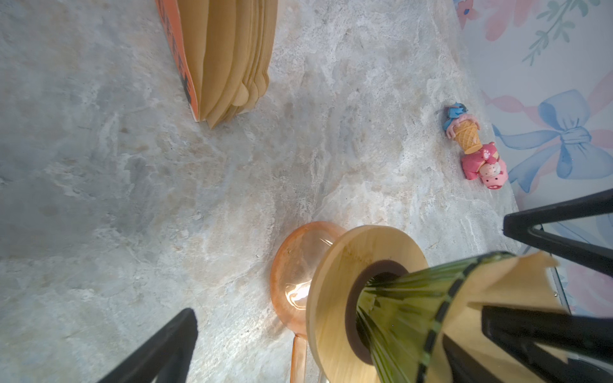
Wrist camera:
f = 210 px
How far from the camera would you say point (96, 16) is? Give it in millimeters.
about 169 mm
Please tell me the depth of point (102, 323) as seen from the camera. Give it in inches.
about 6.2 in
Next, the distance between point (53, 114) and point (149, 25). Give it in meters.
about 0.099 m
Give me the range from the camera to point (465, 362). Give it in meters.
about 0.063 m
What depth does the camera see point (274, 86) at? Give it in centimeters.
about 22.5 cm
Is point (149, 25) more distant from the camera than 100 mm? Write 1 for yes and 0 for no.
1
